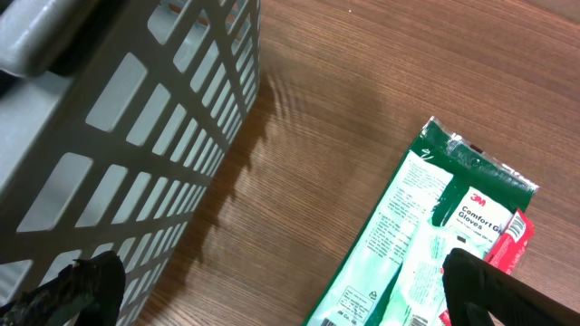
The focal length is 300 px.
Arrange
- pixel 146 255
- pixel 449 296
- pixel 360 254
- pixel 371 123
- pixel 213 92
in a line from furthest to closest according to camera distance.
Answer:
pixel 371 123
pixel 360 254
pixel 146 255
pixel 213 92
pixel 449 296

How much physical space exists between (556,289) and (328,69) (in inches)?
13.46

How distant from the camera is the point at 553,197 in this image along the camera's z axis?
1.057 feet

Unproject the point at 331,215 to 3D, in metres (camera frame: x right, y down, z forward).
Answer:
(0.044, 0.057, 0.322)

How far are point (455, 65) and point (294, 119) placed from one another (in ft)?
0.675

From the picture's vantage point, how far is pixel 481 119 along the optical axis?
1.115 feet

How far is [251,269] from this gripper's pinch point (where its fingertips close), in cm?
23.6

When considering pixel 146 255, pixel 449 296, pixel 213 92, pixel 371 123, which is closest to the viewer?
pixel 449 296

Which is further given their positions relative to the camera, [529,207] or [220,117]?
[529,207]

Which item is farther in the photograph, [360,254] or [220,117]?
[360,254]

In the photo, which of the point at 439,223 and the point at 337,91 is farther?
the point at 337,91

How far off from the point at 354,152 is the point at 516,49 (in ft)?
0.789

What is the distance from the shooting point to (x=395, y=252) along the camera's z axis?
0.302 m

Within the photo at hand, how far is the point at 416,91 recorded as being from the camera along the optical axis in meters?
0.347

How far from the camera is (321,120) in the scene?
34.2cm

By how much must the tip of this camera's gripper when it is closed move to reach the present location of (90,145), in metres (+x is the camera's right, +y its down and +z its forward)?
(-0.078, -0.041, 0.019)

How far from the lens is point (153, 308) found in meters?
0.308

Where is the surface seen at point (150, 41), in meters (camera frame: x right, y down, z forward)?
(-0.056, -0.049, 0.115)

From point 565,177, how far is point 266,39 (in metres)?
0.379

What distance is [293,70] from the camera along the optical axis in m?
0.354

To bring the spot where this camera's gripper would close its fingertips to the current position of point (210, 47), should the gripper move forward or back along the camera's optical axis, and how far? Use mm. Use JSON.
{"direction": "forward", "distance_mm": 77}

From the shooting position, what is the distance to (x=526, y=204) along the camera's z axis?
1.034 feet

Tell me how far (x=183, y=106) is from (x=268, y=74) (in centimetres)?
19.8

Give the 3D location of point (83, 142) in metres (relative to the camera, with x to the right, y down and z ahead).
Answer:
(-0.075, -0.008, 0.105)

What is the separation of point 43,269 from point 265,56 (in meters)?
0.309

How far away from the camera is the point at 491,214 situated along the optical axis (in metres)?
0.307

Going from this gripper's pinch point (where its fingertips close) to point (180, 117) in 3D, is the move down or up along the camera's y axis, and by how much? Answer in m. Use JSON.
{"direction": "up", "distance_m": 0.062}
